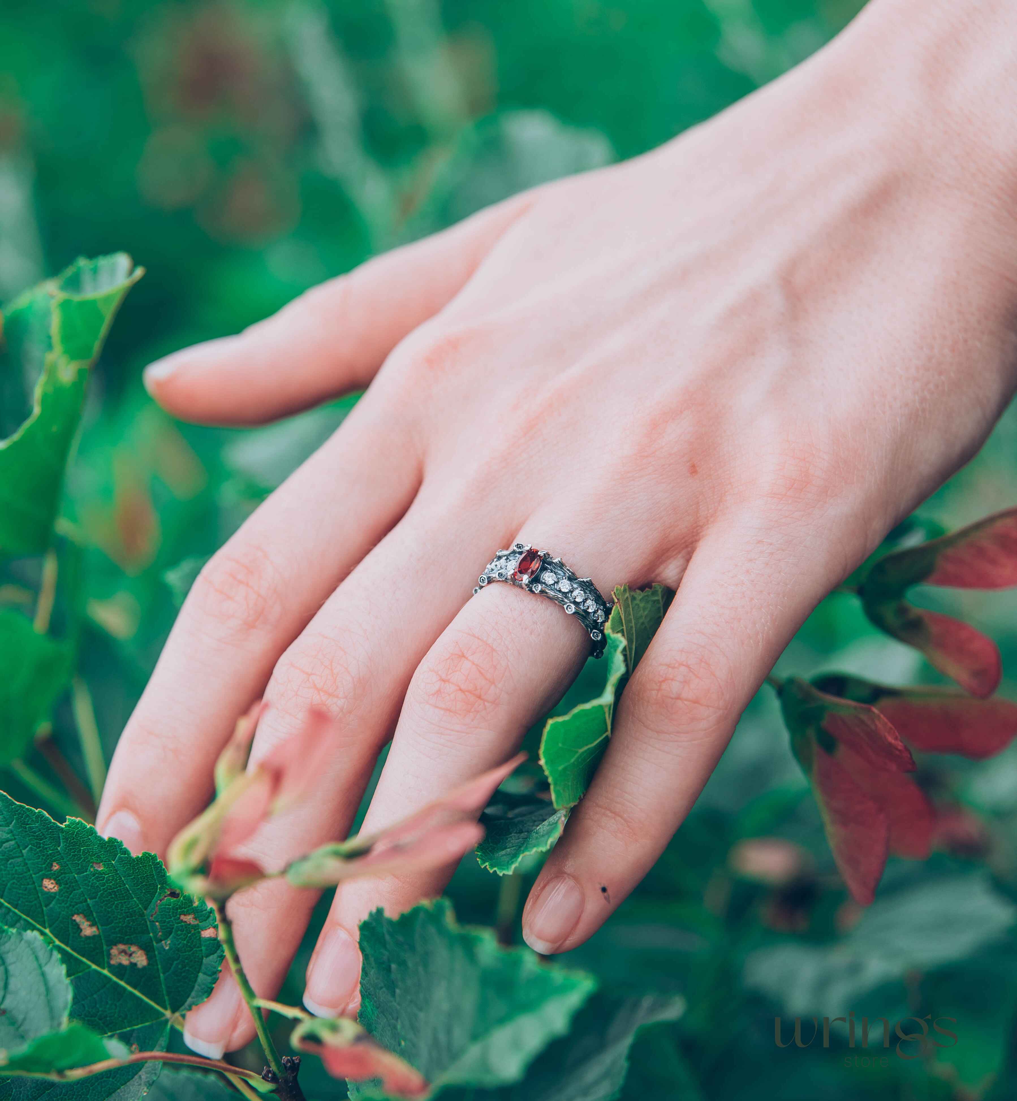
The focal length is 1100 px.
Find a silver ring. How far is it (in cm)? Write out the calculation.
Position in the image: (551, 586)
Edge pixels: (496, 554), (606, 619)
Apparent size = sqrt((606 - 496)^2 + (619 - 554)^2) = 128 px
Real size ≈ 1.9 cm
Distance from the camera = focal length * real size / apparent size = 1100 * 1.9 / 128 = 16.3 cm
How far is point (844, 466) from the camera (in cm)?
17.1
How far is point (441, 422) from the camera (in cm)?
19.0
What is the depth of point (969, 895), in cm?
22.0
